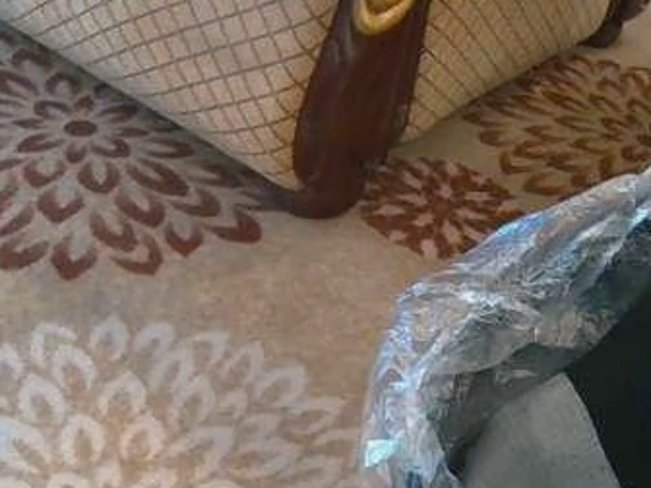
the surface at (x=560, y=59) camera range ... 1.398 m
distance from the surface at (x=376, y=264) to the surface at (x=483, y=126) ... 0.390 m
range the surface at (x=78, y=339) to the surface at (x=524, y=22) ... 0.743 m
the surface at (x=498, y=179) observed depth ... 1.049 m
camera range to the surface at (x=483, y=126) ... 1.157 m
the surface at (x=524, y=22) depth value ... 1.093 m
